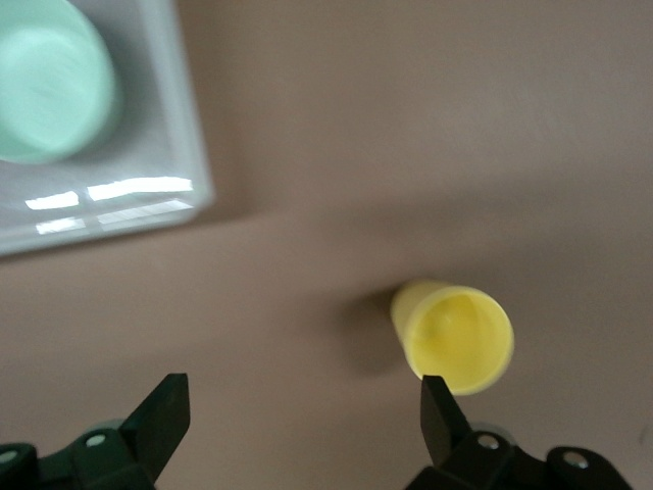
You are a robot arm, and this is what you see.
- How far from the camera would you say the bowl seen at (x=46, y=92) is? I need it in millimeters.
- Roughly 310 mm
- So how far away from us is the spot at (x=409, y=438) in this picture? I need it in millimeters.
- Roughly 367 mm
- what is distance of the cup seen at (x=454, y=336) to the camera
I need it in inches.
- Roughly 12.9 in
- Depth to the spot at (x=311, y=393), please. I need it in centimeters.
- Roughly 35.3 cm
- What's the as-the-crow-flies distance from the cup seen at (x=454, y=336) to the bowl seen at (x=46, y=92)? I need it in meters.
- Roughly 0.383 m
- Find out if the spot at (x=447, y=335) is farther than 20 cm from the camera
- Yes
